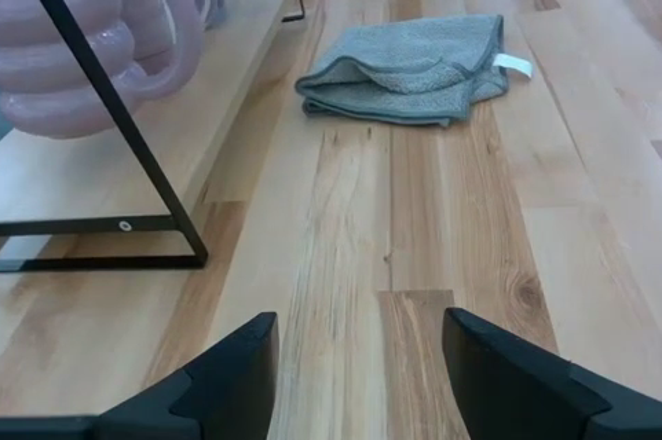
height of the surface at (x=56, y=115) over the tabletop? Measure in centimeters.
Around 9.4 centimeters
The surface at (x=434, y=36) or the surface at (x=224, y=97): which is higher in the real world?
The surface at (x=224, y=97)
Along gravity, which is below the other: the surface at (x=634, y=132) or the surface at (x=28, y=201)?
The surface at (x=634, y=132)
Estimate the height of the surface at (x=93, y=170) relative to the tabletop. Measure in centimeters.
Around 4.5 centimeters
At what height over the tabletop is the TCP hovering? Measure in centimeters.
Around 10.4 centimeters
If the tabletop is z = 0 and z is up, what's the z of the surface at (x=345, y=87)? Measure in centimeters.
Around 1.6 centimeters
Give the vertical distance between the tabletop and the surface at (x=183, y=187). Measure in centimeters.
Around 4.6 centimeters
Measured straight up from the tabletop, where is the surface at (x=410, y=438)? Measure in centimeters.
Around 0.0 centimeters
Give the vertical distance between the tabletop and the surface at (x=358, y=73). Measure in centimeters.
Around 2.6 centimeters
